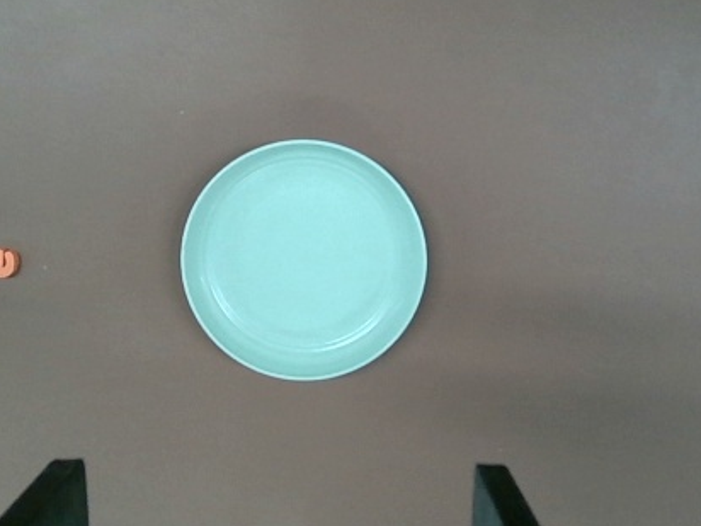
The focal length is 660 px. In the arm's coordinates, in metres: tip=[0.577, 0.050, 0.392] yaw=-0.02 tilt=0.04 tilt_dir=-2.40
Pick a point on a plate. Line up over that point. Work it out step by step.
Plate: pixel (303, 245)
Spot straight below the gripper: (325, 243)
Error right in the picture ≈ -0.019 m
Error up in the picture ≈ -0.001 m
Picture right, in the arm's axes = (cos(yaw), sin(yaw)) = (cos(-0.02), sin(-0.02)) = (1.000, -0.020)
Picture up, in the arm's axes = (-sin(yaw), cos(yaw)) = (0.020, 1.000)
Move = error right × picture right + error up × picture up = -0.019 × (1.000, -0.020) + (-0.001) × (0.020, 1.000) = (-0.019, -0.001) m
Goal = tip + move = (0.577, 0.050) + (-0.019, -0.001) = (0.558, 0.049) m
Distance to move = √((-0.019)² + (-0.001)²) = 0.019 m
Lined up already (within 0.02 m)? 0.019 < 0.02, so yes
